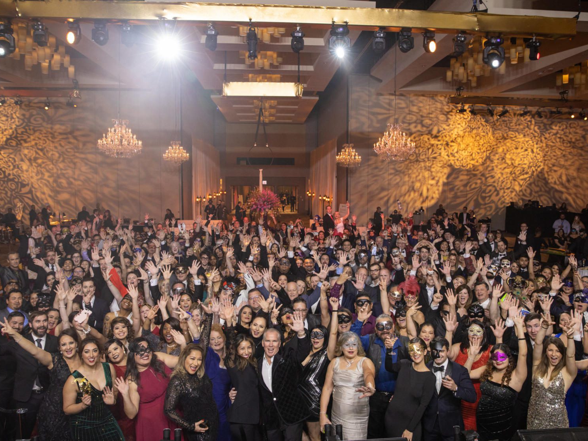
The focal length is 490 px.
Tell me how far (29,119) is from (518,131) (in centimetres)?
1815

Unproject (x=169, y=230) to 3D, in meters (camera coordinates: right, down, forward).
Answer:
(-2.48, 0.20, 9.86)

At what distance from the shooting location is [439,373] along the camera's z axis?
350 centimetres

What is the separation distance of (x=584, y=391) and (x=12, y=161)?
1891 cm

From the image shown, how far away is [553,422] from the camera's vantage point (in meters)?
3.41

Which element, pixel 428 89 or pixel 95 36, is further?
pixel 428 89

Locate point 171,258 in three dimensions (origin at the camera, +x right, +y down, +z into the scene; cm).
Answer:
(-169, 52, 677)

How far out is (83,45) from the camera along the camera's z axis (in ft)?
32.1

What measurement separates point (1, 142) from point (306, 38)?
13360mm

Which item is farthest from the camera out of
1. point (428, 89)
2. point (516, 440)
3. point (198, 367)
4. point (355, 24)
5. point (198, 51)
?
point (428, 89)

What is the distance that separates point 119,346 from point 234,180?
2414cm

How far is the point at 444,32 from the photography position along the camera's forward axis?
19.2ft

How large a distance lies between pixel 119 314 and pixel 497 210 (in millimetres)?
17270

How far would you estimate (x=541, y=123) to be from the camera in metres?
18.6

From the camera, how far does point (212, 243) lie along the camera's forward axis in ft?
30.9

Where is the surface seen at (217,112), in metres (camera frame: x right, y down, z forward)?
(-4.04, -5.69, 25.84)

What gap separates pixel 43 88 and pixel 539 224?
16472 millimetres

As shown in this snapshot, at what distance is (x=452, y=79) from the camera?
493 inches

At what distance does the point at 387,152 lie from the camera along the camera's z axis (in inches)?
491

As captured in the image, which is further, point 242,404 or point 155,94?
point 155,94

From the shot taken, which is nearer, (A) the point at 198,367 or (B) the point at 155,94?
(A) the point at 198,367

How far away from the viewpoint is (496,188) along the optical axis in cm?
1893

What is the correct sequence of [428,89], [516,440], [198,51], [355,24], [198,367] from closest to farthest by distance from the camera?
[516,440], [198,367], [355,24], [198,51], [428,89]
